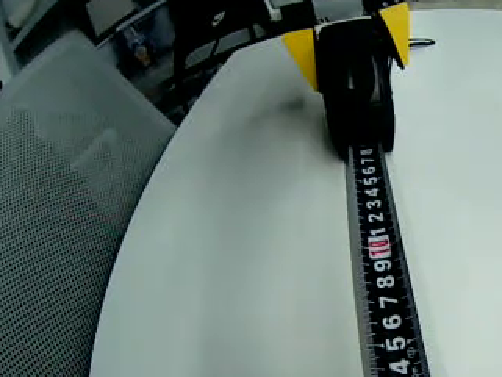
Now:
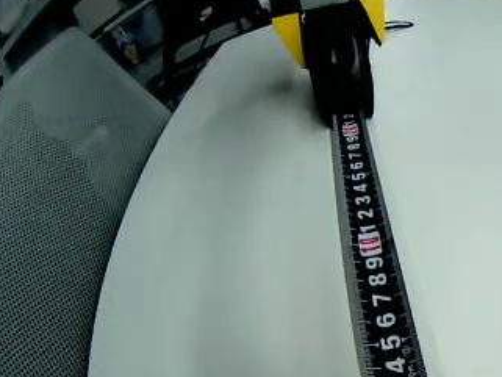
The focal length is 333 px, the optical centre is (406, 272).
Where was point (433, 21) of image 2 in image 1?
[454, 38]
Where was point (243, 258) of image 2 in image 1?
[248, 303]
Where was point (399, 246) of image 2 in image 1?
[422, 301]
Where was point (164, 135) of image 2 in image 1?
[168, 151]
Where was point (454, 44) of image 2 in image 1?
[477, 65]
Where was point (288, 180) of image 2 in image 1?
[299, 214]
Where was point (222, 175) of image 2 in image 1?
[227, 202]
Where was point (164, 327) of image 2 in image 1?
[163, 371]
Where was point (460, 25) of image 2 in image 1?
[482, 44]
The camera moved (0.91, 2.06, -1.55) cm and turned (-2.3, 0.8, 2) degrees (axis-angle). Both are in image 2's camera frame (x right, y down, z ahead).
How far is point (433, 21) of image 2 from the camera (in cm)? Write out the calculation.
Match in image 1: (454, 38)
Lens distortion: too large to triangulate
Estimated depth ≈ 35.5 cm
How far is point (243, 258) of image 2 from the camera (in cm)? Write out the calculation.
Match in image 1: (248, 303)
Lens distortion: too large to triangulate
Estimated depth ≈ 17.4 cm
